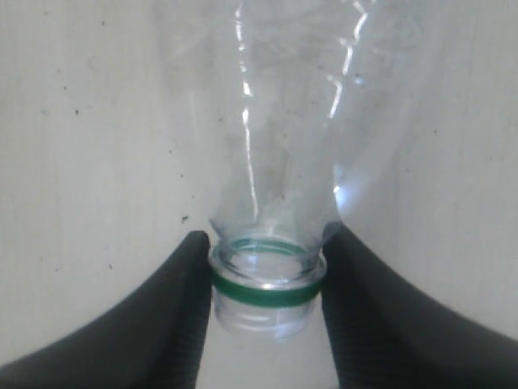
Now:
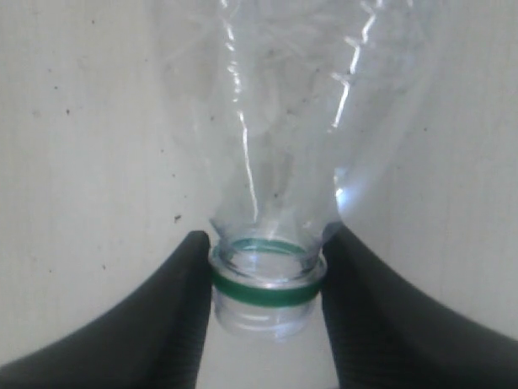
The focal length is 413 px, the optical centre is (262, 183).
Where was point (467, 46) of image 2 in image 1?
[476, 50]
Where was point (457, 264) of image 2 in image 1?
[464, 268]
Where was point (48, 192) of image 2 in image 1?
[55, 192]
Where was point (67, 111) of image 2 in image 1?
[76, 111]
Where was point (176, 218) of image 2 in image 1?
[183, 218]
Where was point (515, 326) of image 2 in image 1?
out of view
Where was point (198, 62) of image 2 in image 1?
[206, 64]
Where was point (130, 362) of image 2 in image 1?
on the gripper
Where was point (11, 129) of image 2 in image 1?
[20, 128]
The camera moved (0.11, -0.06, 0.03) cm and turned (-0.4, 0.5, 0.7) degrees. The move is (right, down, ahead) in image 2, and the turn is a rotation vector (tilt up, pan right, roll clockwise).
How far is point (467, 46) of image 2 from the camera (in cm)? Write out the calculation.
Match in image 1: (476, 50)
Lens distortion: small
Without the rotation = (476, 50) rotated by (0.4, -0.5, -0.7) degrees = (470, 45)
Parallax in x = 470 - 467 = 3 px, too small to triangulate
Depth ≈ 11.6 cm
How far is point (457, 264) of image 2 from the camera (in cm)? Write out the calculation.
Match in image 1: (464, 268)
Lens distortion: small
Without the rotation = (464, 268) rotated by (0.4, -0.5, -0.7) degrees = (460, 262)
Parallax in x = 460 - 457 = 3 px, too small to triangulate
Depth ≈ 12.9 cm
